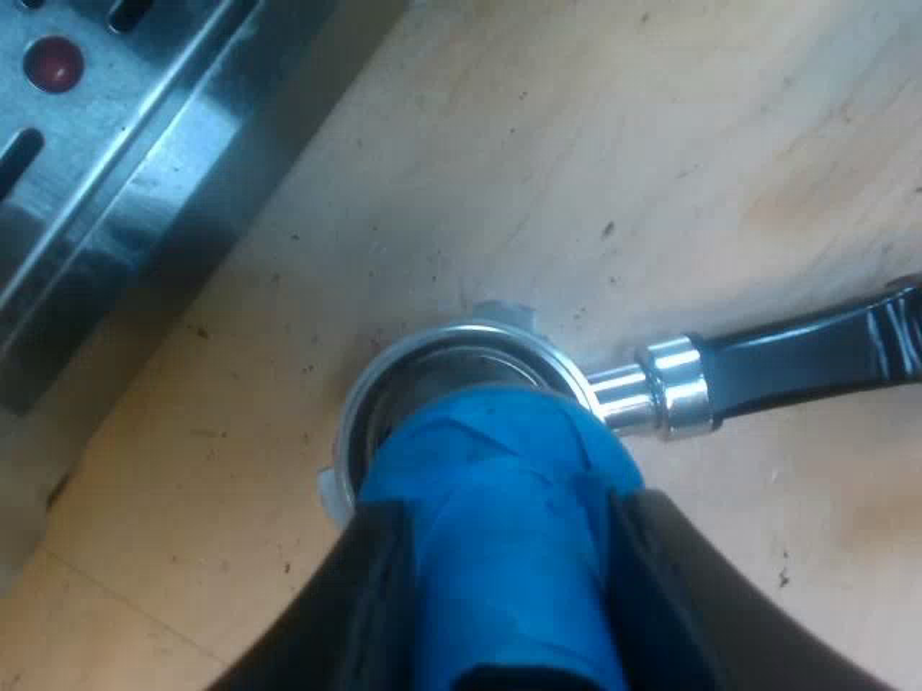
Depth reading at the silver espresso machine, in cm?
16.7
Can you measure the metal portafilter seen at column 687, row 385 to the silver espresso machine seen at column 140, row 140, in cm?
13.2
